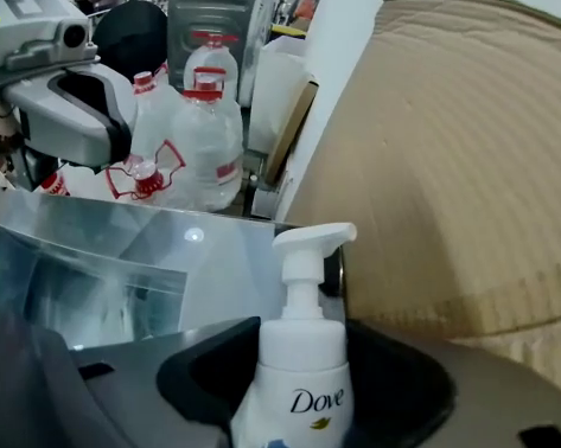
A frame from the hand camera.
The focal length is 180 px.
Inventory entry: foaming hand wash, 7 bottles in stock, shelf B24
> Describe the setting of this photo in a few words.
A cluttered indoor space
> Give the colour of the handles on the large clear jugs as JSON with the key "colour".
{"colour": "red"}
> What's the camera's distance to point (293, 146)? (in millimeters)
716 mm
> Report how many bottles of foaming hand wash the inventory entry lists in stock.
7 bottles
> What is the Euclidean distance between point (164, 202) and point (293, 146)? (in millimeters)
521 mm
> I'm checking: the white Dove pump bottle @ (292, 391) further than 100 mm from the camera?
No
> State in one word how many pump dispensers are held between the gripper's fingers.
One
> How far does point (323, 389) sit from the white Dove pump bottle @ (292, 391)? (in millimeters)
14 mm
